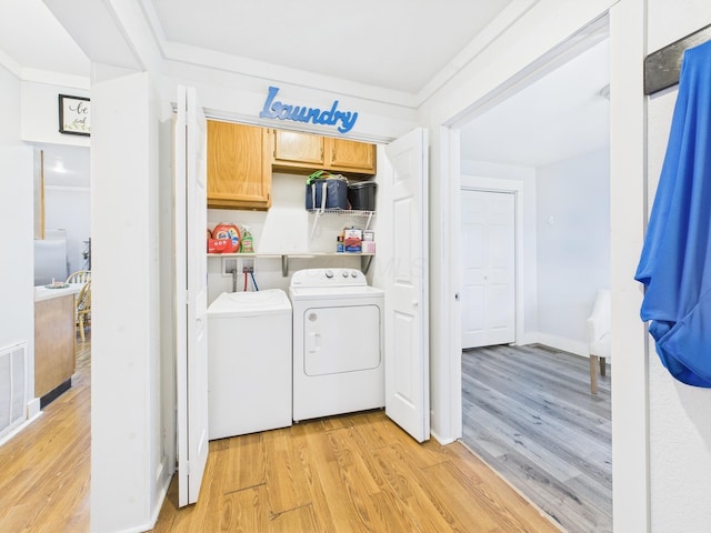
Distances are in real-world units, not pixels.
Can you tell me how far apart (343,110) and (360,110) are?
12cm

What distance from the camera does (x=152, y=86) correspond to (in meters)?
1.52

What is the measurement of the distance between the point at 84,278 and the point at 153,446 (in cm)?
531

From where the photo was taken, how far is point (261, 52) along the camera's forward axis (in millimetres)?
1868

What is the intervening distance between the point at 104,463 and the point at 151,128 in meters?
1.50

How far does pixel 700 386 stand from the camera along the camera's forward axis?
856mm

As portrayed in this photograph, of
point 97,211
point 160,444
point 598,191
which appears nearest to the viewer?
point 97,211

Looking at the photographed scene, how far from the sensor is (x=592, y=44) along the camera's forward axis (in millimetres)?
1257

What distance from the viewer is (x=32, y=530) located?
1.39 meters

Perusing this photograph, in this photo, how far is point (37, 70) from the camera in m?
2.19

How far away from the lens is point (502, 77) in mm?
1557

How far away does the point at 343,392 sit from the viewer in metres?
2.37

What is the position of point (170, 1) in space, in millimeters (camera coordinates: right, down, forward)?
(-867, -1242, 1483)

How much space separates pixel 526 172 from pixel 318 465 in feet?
14.0

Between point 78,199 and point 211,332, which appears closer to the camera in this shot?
point 211,332

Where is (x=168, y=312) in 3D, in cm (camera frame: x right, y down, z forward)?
(-102, 25, 172)

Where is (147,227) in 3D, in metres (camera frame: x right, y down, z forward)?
(-0.93, -0.18, 1.41)

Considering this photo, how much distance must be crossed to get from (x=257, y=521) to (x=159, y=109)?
6.78 feet

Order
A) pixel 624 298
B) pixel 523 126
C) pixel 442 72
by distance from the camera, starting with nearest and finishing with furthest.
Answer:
pixel 624 298, pixel 442 72, pixel 523 126

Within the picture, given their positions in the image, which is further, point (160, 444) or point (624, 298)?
point (160, 444)

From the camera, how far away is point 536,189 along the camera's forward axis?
14.2ft

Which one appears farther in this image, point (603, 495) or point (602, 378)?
point (602, 378)

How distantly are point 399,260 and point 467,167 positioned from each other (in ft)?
7.90
